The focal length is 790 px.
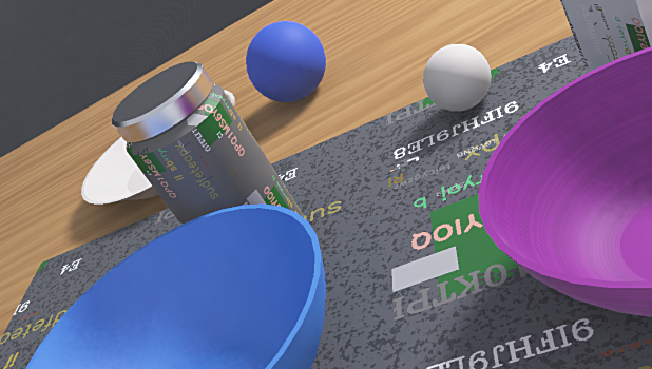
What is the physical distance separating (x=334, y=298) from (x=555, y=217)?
0.127 m

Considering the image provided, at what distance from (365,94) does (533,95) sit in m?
0.158

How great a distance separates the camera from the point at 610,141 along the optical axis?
38.4 cm

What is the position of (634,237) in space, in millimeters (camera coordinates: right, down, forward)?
(136, 24, 355)

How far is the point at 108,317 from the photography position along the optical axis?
44.4 centimetres

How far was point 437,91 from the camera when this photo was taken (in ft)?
1.649

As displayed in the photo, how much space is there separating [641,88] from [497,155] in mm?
78

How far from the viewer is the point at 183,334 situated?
448mm

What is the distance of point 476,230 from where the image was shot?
0.418 meters

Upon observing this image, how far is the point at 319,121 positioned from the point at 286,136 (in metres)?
0.029

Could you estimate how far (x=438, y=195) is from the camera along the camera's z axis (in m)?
0.460

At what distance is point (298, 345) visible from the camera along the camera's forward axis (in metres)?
0.327

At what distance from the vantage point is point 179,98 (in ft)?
1.400

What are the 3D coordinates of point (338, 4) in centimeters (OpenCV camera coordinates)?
(1.2, -18.5, 82.1)

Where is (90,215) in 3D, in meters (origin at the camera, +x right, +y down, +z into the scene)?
(-0.209, 0.028, 0.697)

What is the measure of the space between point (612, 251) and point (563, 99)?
0.252 ft

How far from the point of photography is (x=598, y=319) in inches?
13.10
